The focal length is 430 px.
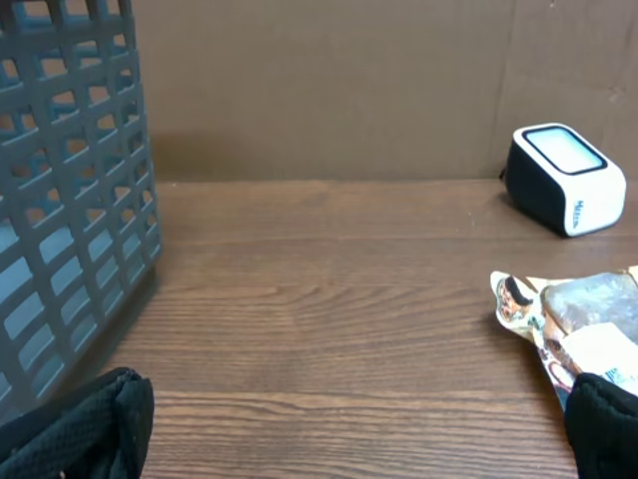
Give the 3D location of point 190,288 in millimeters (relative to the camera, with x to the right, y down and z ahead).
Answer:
(-121, 46, 420)

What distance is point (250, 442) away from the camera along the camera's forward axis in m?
0.273

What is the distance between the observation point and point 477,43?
52.0 centimetres

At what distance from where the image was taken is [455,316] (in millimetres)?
359

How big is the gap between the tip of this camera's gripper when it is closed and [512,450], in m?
0.215

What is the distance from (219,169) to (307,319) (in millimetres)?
359

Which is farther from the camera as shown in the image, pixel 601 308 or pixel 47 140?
pixel 601 308

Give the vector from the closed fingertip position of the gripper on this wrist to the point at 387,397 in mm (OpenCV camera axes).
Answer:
(41, 74, 199)

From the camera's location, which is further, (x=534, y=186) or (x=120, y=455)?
(x=534, y=186)

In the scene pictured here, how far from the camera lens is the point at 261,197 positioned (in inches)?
23.34

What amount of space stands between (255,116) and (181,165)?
14.1 cm

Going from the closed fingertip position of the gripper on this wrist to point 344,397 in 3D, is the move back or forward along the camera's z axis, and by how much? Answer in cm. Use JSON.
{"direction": "forward", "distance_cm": 20.2}

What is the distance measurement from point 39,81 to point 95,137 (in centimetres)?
6.2

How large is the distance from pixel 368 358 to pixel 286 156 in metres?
0.380

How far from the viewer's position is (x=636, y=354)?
257 millimetres

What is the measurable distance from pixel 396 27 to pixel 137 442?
0.542 metres

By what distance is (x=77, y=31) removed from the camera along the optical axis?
288 millimetres

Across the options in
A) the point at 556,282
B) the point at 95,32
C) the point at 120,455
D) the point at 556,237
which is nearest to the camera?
the point at 120,455

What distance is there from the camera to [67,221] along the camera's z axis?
0.927 feet

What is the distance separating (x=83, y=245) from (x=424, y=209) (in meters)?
0.374

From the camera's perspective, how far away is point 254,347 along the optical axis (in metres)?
0.344

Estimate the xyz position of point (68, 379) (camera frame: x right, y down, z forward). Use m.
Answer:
(-0.172, 0.097, 0.309)

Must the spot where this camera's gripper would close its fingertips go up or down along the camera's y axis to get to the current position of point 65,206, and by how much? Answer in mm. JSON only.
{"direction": "up", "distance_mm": 54}

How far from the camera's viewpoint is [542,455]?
0.247 m

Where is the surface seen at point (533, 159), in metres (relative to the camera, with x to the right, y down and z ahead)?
(0.237, -0.089, 0.459)

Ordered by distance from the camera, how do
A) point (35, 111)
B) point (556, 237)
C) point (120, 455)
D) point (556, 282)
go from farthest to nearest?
point (556, 237) → point (556, 282) → point (35, 111) → point (120, 455)

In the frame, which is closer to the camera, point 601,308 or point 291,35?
point 601,308
